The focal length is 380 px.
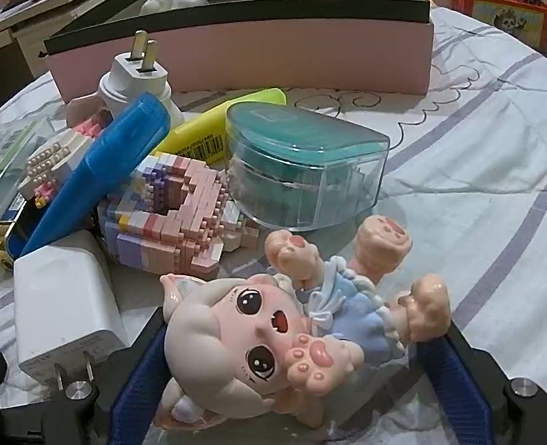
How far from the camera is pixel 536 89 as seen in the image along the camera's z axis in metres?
0.195

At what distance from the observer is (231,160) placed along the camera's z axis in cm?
14.7

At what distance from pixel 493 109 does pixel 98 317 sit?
0.218 metres

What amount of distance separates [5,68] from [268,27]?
2.327 metres

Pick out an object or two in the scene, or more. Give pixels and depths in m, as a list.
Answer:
- pink-haired doll (268, 336): 0.086 m
- pink box (243, 54): 0.213 m
- yellow highlighter (204, 128): 0.174 m
- teal container (305, 170): 0.124 m

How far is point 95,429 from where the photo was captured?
6.5 cm

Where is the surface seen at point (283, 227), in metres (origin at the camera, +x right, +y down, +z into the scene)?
(0.004, 0.002, 0.136)

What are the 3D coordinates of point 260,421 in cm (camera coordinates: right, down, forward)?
(-0.4, 5.7, 9.9)

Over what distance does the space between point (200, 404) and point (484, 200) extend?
0.432ft

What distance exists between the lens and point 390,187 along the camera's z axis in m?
0.153

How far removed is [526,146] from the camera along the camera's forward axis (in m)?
0.159

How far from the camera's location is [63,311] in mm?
112

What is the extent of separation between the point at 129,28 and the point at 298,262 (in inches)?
8.18

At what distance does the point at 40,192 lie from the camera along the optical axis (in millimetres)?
145

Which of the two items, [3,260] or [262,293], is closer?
[262,293]

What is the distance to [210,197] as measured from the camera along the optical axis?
141 mm

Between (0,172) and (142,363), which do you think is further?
(0,172)

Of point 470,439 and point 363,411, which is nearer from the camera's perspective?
point 470,439
